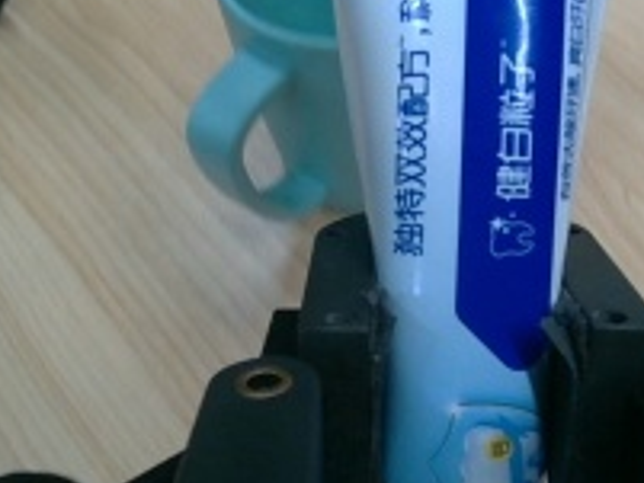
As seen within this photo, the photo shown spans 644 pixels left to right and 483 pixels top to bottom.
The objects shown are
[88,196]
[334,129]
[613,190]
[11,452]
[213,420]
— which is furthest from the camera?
[88,196]

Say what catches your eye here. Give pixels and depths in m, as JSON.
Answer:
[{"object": "cup", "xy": [273, 52], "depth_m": 0.181}, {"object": "tube", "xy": [475, 100], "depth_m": 0.074}]

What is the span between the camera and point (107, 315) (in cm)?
25.8

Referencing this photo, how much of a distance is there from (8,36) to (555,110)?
1.029ft

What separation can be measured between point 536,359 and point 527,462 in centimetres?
1.2

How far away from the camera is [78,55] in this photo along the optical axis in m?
0.318

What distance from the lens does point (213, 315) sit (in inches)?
9.98

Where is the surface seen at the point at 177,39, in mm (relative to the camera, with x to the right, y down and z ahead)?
(-63, -90, 316)

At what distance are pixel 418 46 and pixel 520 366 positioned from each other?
0.038 m

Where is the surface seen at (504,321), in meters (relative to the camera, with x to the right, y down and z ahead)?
(0.021, 0.009, 0.079)

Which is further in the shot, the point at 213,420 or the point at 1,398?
the point at 1,398

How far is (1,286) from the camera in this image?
268 mm

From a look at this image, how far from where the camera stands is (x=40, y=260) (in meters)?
0.272

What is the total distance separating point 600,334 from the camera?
0.237 feet

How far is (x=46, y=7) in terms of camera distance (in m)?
0.334

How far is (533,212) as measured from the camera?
3.02 inches

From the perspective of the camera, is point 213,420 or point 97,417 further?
point 97,417

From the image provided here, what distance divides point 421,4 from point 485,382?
43mm
